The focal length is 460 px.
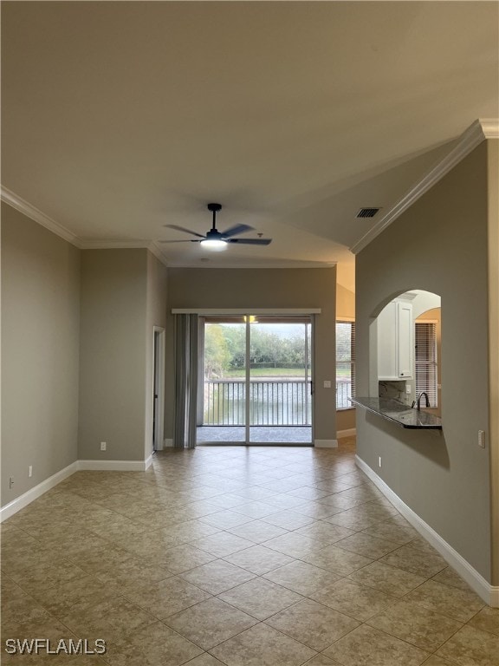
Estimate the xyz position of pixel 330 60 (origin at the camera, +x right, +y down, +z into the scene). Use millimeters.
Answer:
(405, -1362, 2281)

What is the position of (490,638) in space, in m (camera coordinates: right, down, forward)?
(1.34, 1.69, 2.53)

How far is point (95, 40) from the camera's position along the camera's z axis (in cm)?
215

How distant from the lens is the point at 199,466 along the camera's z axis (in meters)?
6.43

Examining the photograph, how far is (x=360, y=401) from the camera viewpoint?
570cm

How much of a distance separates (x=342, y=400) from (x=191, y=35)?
24.9ft

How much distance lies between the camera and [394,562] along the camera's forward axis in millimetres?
3488

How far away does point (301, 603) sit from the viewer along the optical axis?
2875mm

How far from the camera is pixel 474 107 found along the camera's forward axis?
2.72 metres

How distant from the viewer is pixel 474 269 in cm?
306

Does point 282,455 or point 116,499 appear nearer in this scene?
point 116,499

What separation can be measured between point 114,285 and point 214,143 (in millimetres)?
3395

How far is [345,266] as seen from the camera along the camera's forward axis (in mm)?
8008

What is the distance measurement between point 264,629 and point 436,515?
1804mm

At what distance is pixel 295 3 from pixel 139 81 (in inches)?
38.4

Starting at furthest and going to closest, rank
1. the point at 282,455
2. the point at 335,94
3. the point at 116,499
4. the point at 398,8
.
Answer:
the point at 282,455, the point at 116,499, the point at 335,94, the point at 398,8

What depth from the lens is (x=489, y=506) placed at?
2.84 metres

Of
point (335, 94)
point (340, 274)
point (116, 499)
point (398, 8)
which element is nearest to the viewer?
point (398, 8)

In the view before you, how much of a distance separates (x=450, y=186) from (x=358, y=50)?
161 centimetres

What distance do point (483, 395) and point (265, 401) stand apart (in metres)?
5.45

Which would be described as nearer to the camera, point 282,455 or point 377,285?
point 377,285

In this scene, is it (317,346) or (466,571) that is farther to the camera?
(317,346)

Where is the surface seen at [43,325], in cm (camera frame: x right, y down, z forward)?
(-228, -8, 506)
